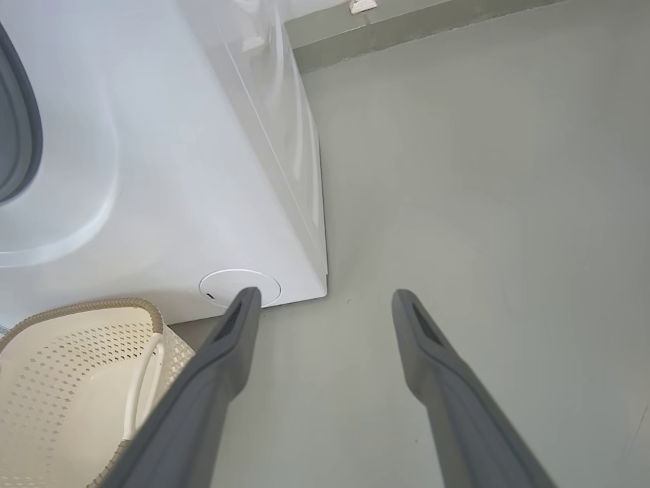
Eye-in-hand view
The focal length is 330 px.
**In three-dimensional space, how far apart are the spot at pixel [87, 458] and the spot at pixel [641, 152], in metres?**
Around 0.875 m

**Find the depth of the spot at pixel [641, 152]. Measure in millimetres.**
Around 461 mm

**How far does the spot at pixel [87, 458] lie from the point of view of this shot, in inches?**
Around 16.2 in

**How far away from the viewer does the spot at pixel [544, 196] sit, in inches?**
Around 18.2 in

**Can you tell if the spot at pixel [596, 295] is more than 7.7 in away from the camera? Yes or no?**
Yes

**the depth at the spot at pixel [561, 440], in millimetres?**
Around 298 mm

